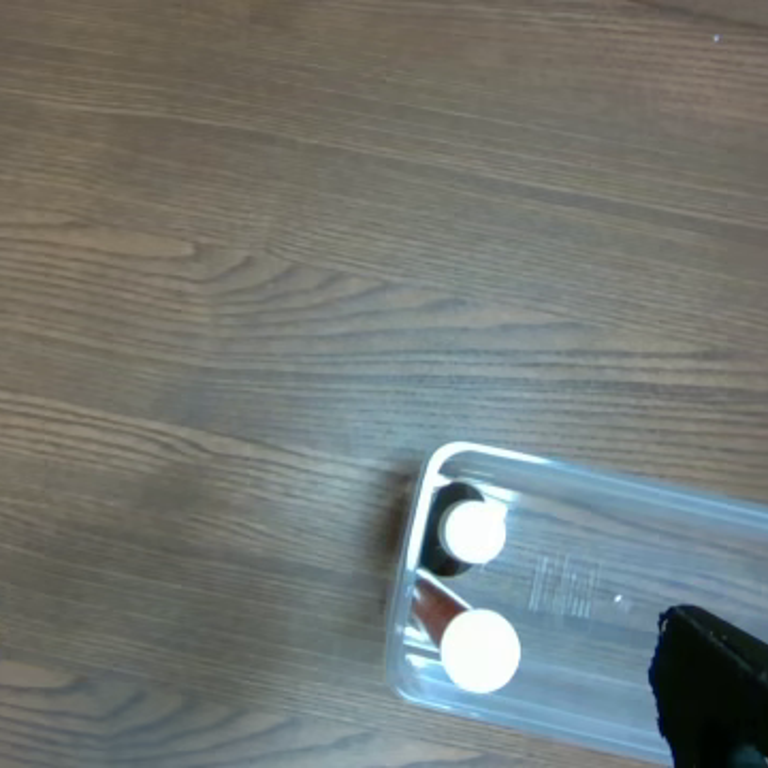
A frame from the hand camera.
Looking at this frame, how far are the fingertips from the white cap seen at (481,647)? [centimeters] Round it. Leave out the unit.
23

